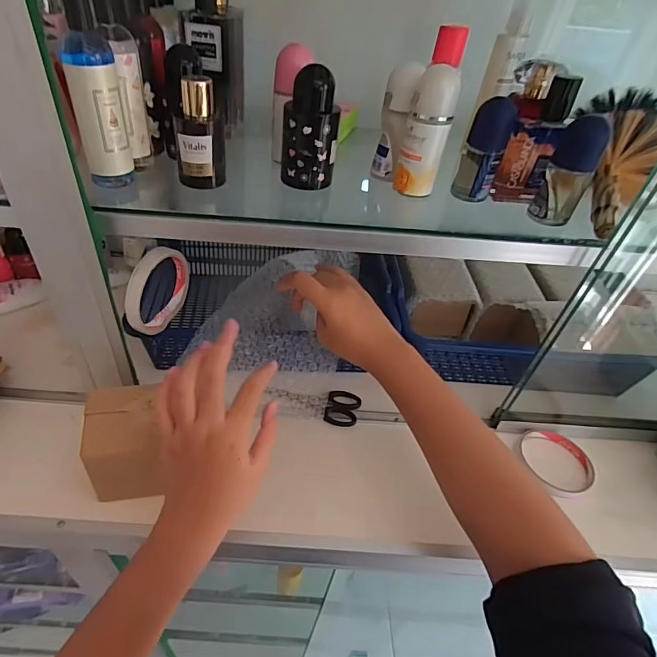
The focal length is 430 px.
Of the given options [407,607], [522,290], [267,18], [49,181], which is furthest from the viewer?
[407,607]

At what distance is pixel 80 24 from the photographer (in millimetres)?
323

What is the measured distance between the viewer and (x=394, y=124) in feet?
1.418

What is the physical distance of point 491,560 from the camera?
37.0cm

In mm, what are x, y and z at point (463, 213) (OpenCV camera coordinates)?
(142, -122, 485)

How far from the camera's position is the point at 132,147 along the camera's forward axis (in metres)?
0.403

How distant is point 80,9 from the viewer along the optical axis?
317 mm

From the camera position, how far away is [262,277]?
1.732ft

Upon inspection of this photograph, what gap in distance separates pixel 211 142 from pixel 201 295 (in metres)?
0.213

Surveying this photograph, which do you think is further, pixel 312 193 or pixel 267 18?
pixel 267 18

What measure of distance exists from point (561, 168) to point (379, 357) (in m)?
0.231

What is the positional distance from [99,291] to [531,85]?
44.4cm

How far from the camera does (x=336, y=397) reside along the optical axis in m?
0.557

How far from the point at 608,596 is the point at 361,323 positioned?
283 millimetres

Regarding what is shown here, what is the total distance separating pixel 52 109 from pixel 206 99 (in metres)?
0.136

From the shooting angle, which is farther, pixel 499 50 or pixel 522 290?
pixel 522 290

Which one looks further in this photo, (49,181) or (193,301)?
(193,301)

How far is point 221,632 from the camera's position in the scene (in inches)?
28.59

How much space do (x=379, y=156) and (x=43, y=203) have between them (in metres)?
0.318

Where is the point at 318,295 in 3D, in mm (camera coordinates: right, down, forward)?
(-12, -33, 444)

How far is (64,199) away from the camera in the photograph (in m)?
0.320

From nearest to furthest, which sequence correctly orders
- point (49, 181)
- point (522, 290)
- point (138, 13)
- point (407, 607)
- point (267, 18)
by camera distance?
1. point (49, 181)
2. point (138, 13)
3. point (522, 290)
4. point (267, 18)
5. point (407, 607)

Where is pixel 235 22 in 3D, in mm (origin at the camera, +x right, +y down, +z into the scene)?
(-104, -334, 472)
